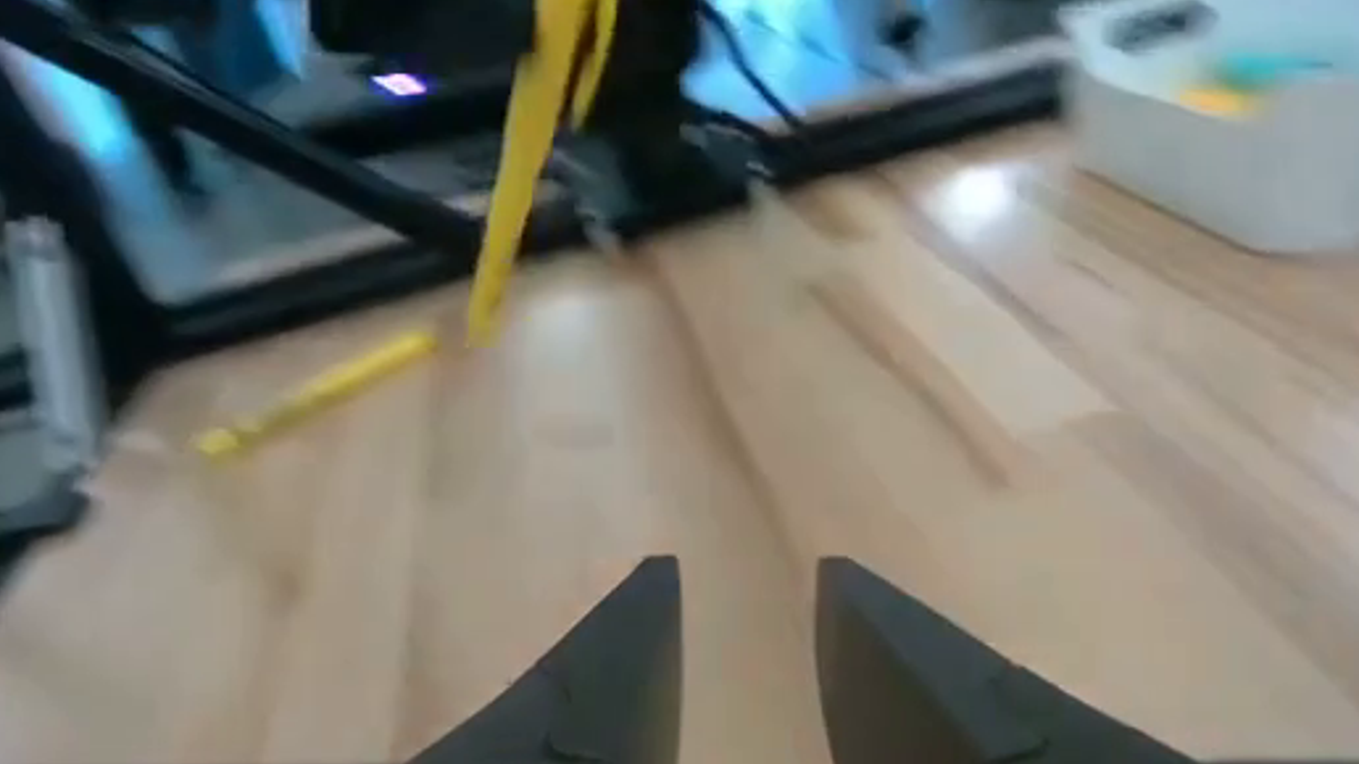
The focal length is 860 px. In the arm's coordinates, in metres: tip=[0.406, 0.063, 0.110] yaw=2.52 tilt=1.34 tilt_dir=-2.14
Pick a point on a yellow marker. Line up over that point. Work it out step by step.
Yellow marker: at (343, 380)
Going straight down, the gripper lands: below the picture
Error right in the picture: about -0.220 m
Error up in the picture: about 0.326 m
Picture right, in the arm's axes = (cos(yaw), sin(yaw)) = (cos(2.52), sin(2.52)) = (-0.813, 0.582)
Picture up, in the arm's axes = (-sin(yaw), cos(yaw)) = (-0.582, -0.813)
Move = error right * picture right + error up * picture up = -0.220 * (-0.813, 0.582) + 0.326 * (-0.582, -0.813) = (-0.011, -0.393) m
Goal = tip + move = (0.406, 0.063) + (-0.011, -0.393) = (0.395, -0.330) m
Distance to move = sqrt((-0.011)^2 + (-0.393)^2) = 0.393 m
Lined up already (within 0.02 m)? 0.393 >= 0.02, so no
